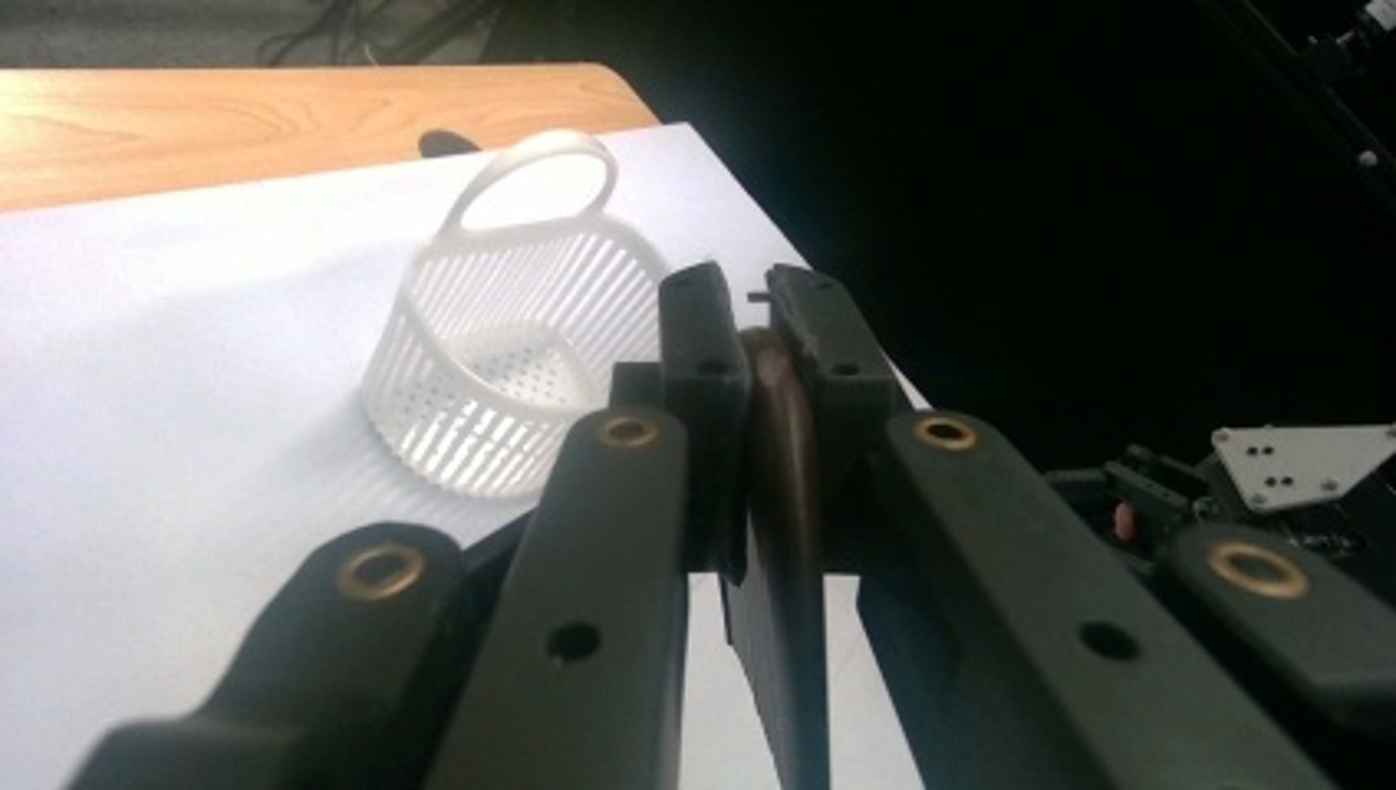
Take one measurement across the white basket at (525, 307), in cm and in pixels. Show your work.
Physical size ~ 14.9 cm
Edges: (395, 453), (612, 218)
Size in the image = sqrt((612 - 395)**2 + (453 - 218)**2) = 320 px
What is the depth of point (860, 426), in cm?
8.6
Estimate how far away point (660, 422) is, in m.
0.084
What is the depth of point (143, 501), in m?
0.256
